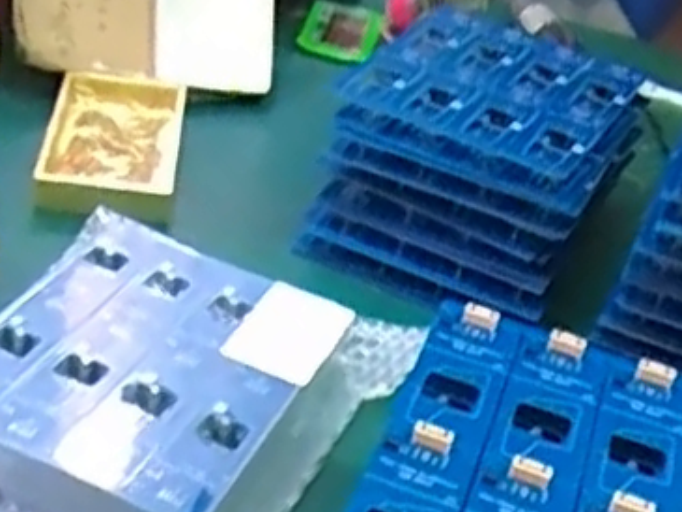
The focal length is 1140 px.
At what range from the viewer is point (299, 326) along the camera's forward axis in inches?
25.05

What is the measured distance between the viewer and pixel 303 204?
0.822m

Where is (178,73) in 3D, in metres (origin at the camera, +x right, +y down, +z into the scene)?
(-0.136, -0.152, 0.951)

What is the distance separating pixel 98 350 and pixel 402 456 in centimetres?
21.2

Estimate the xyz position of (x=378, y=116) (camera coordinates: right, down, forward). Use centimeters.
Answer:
(2.5, -9.3, 76.6)

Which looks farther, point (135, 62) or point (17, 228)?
point (135, 62)

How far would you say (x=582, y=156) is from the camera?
72.2 centimetres

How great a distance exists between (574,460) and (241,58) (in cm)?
57.2

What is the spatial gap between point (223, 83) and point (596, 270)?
340mm

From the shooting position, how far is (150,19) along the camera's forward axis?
0.959 metres

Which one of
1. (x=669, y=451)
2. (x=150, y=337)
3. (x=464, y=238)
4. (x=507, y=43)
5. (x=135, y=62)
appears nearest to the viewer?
(x=669, y=451)

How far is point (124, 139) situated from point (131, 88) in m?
0.065

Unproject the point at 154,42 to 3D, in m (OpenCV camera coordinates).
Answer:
(-0.157, -0.179, 0.954)

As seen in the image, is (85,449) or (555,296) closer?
(85,449)

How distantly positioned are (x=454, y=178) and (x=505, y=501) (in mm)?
332

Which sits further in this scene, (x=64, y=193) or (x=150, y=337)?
(x=64, y=193)

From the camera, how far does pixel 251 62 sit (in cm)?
95.8

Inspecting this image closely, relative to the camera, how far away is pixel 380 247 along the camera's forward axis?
0.782m

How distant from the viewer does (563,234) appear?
2.355 feet

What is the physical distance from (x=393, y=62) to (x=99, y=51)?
269 mm

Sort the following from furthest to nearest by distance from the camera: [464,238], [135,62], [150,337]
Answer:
[135,62], [464,238], [150,337]

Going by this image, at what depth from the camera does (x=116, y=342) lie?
60.7 centimetres

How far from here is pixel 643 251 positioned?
69.4 centimetres
